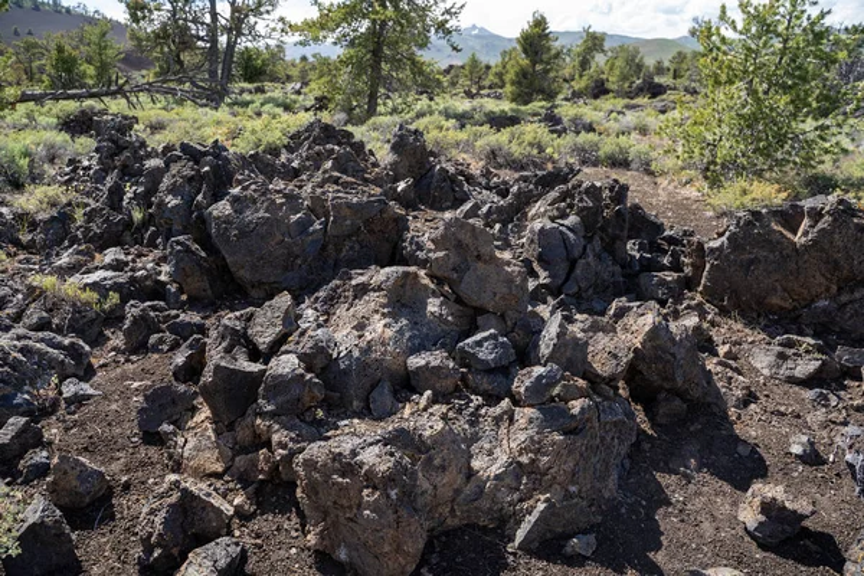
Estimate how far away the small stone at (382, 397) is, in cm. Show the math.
Opposite edges: (383, 379), (383, 419)
True size ≈ 28.6 cm
Apparent size = 419 − 379 = 40 px
Focal length ≈ 590 px
Depth = focal length × true size / apparent size = 590 × 28.6 / 40 = 421.9 cm
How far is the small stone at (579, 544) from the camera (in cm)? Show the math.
Opposite edges: (564, 545), (597, 545)
True size ≈ 20.6 cm
Apparent size = 597 − 564 = 33 px
Depth = focal length × true size / apparent size = 590 × 20.6 / 33 = 368.3 cm
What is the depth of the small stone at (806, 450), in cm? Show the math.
Opposite edges: (793, 435), (822, 464)
True size ≈ 33.5 cm
Apparent size = √((822 − 793)² + (464 − 435)²) = 41 px
Depth = focal length × true size / apparent size = 590 × 33.5 / 41 = 482.1 cm
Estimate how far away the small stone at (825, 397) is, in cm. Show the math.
Opposite edges: (807, 393), (839, 402)
True size ≈ 31.7 cm
Apparent size = √((839 − 807)² + (402 − 393)²) = 33 px
Depth = focal length × true size / apparent size = 590 × 31.7 / 33 = 566.8 cm
